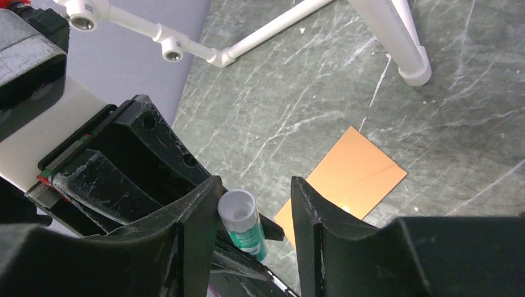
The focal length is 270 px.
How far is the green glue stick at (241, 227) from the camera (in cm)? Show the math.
Real size ≈ 1.7 cm
Opposite edges: (229, 231), (260, 223)
Size in pixels = sqrt((260 - 229)^2 + (231 - 223)^2) = 32 px
Depth = focal length * real size / size in pixels = 270 * 1.7 / 32 = 14.3 cm
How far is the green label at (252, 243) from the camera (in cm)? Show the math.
Real size ≈ 1.6 cm
Opposite edges: (238, 248), (264, 240)
Size in pixels = sqrt((264 - 238)^2 + (248 - 240)^2) = 27 px
Depth = focal length * real size / size in pixels = 270 * 1.6 / 27 = 16.0 cm
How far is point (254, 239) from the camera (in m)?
0.150
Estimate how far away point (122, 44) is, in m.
0.607
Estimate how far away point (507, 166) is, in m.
0.306
